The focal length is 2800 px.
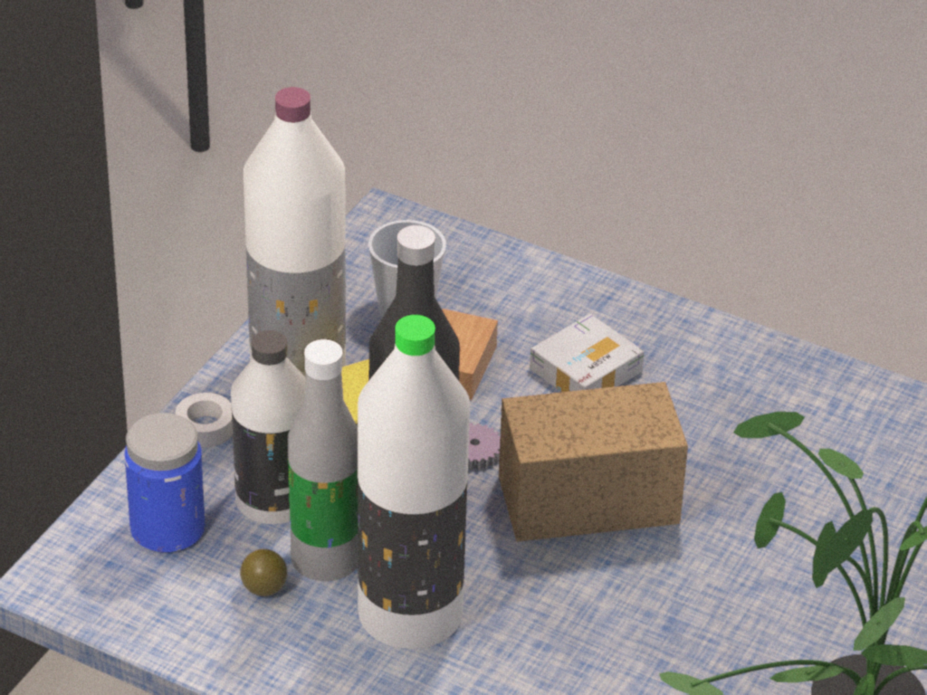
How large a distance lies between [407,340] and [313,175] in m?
0.302

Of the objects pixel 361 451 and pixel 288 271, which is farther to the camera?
pixel 288 271

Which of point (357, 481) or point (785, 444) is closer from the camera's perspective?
point (357, 481)

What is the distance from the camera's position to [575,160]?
156.68 inches

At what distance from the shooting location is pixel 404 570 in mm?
2256

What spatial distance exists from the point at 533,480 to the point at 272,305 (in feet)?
0.956

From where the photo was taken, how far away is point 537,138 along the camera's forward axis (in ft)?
13.179

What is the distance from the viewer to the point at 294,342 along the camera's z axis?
8.175 feet

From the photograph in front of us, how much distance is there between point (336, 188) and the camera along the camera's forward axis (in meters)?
2.405

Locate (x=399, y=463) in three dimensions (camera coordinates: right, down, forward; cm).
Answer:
(-5.0, 9.1, 218.1)

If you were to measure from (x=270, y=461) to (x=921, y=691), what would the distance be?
0.581m

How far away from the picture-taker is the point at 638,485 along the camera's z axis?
7.856 feet

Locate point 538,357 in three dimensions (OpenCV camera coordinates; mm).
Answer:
(68, 9, 2566)

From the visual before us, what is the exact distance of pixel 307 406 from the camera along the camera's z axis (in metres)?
2.271

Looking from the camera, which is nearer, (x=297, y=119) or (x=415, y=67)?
(x=297, y=119)

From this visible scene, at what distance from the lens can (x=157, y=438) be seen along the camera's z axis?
233.8cm

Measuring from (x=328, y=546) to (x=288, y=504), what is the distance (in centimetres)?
8.3
